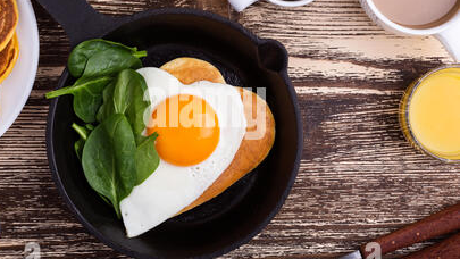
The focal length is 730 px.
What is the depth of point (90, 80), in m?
0.43
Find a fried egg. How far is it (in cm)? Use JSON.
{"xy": [184, 147], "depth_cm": 43.8}
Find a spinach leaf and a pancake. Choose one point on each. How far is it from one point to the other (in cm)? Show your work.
Spinach leaf: pixel (111, 159), depth ≈ 42.8 cm
Pancake: pixel (254, 126), depth ≈ 45.8 cm
Difference in the image plane ≈ 8.9 cm
Depth difference = 45.8 − 42.8 = 3.0 cm
Distance = √(difference in the image plane² + depth difference²) = √(8.9² + 3.0²) = 9.4 cm
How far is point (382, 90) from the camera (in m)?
0.48
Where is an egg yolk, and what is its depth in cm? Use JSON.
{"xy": [184, 130], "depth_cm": 43.4}
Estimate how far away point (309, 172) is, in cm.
48.0
